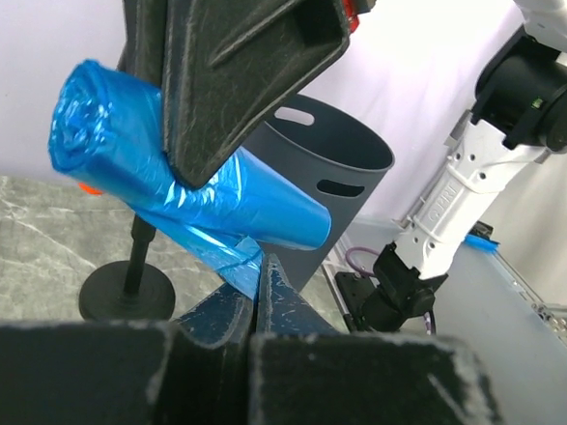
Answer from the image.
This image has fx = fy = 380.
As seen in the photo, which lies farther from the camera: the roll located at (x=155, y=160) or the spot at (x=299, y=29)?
Measured from the camera, the farther of the roll located at (x=155, y=160) and the spot at (x=299, y=29) is the spot at (x=299, y=29).
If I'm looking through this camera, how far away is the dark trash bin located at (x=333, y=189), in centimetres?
The scene depth at the dark trash bin located at (x=333, y=189) is 42.3 centimeters.
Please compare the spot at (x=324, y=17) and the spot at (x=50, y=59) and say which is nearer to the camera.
Between the spot at (x=50, y=59) and the spot at (x=324, y=17), the nearer to the camera turns out to be the spot at (x=324, y=17).
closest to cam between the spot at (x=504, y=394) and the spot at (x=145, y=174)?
Of the spot at (x=504, y=394) and the spot at (x=145, y=174), the one in front from the camera's view is the spot at (x=145, y=174).
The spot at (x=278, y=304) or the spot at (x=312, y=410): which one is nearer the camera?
The spot at (x=278, y=304) and the spot at (x=312, y=410) differ in depth, and the closer of them is the spot at (x=312, y=410).
